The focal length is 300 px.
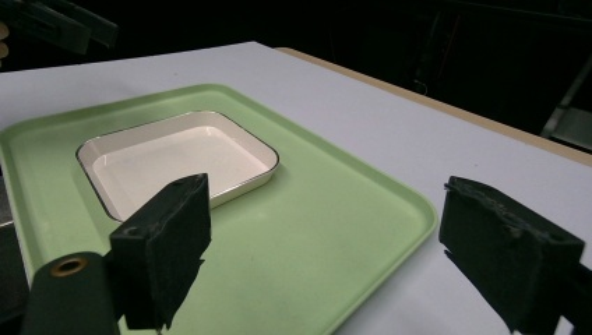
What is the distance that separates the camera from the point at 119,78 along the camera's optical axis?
1.623ft

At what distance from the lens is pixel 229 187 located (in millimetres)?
258

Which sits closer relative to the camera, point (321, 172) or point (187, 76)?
point (321, 172)

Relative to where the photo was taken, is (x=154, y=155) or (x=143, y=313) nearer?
(x=143, y=313)

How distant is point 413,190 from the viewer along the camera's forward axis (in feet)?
0.902

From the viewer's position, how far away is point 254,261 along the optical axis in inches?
8.41

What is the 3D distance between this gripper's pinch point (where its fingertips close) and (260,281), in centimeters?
11.8

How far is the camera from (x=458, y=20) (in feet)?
5.276

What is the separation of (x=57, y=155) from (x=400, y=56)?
5.439ft

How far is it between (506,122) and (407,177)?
4.558 ft

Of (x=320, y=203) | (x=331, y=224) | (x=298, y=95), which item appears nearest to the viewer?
(x=331, y=224)

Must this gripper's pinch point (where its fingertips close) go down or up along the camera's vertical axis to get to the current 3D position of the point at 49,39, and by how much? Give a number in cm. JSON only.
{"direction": "up", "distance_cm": 10.9}

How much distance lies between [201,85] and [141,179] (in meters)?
0.220

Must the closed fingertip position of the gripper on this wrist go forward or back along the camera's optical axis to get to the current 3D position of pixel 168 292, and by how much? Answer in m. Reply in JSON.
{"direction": "back", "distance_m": 0.044}

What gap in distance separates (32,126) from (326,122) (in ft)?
1.122

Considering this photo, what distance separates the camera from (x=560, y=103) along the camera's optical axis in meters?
1.354

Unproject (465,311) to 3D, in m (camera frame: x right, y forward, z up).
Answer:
(0.111, 0.196, -0.094)

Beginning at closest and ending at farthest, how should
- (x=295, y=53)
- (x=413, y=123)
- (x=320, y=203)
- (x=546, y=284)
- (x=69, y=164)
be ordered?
(x=546, y=284), (x=320, y=203), (x=69, y=164), (x=413, y=123), (x=295, y=53)

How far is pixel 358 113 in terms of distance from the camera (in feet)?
1.442

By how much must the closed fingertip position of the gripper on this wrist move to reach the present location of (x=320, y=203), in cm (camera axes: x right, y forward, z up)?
(1.3, 15.7, -2.5)

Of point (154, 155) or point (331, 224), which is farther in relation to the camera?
point (154, 155)

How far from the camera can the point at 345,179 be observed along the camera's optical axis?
0.982 feet

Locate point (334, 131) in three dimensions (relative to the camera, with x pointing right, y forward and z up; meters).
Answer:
(0.050, 0.390, 0.045)

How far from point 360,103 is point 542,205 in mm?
263

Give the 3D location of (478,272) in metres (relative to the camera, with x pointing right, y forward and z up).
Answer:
(0.048, 0.079, -0.028)

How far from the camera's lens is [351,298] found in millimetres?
196
